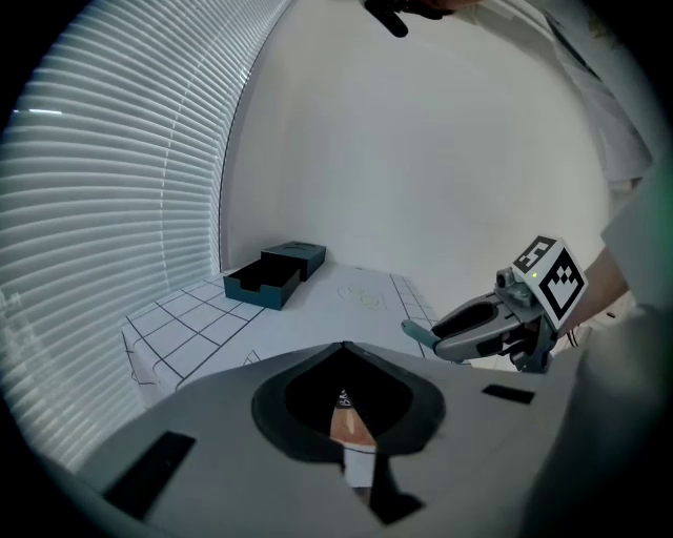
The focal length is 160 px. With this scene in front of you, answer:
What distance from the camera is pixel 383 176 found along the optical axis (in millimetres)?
542

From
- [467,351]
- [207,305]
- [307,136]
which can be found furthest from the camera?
[307,136]

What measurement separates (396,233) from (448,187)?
0.288 metres

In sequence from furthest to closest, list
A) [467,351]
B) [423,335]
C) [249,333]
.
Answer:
[249,333] → [423,335] → [467,351]

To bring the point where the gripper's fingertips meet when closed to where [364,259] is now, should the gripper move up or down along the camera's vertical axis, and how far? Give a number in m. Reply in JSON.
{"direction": "up", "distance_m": 0.089}

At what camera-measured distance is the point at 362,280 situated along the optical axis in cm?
52.1

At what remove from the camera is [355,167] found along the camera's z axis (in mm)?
547

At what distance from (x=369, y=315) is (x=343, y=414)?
21.2cm

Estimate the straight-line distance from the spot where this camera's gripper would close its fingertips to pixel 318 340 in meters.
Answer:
0.144

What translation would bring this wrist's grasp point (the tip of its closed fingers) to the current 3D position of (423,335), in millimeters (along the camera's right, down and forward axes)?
(96, 30, 62)

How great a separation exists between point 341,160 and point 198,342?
679mm

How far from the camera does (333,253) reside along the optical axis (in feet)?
2.120

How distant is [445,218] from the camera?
547 millimetres

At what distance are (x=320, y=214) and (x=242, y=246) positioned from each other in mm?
313

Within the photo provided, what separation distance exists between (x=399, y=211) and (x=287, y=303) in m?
0.511

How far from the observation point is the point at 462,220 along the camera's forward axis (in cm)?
53.6

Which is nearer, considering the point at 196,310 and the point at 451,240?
the point at 196,310

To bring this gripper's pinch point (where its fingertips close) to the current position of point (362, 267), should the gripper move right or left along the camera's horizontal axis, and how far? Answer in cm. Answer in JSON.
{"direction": "right", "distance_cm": 9.2}

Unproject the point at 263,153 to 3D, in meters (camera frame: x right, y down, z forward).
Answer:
(-0.258, -0.397, 0.452)

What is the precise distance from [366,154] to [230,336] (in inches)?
26.97

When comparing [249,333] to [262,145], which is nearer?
[249,333]

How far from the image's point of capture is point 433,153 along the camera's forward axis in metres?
0.487

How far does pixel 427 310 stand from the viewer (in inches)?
14.61

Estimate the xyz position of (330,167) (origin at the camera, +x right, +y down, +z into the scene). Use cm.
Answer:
(-2.8, -39.2, 55.8)

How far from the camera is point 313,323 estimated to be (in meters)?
0.276

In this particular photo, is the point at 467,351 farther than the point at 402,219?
No

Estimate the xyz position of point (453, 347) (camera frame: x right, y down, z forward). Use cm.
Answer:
(12.6, 8.7, 14.0)
